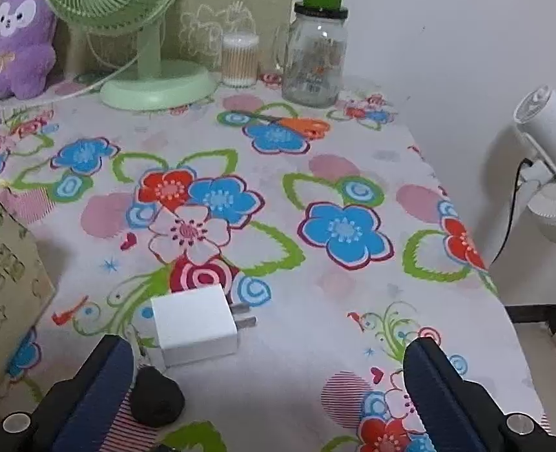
The distance from the camera to the spot at pixel (554,220) is 554 millimetres.
The distance from the camera to the spot at pixel (172,24) is 579 millimetres.
The distance from the camera to the spot at pixel (447,328) is 260 millimetres.
The distance from the camera to the spot at pixel (498,26) is 569 millimetres.
The distance from the camera to the spot at pixel (257,177) is 383 millimetres.
The distance from the camera to the spot at pixel (392,390) is 219 millimetres.
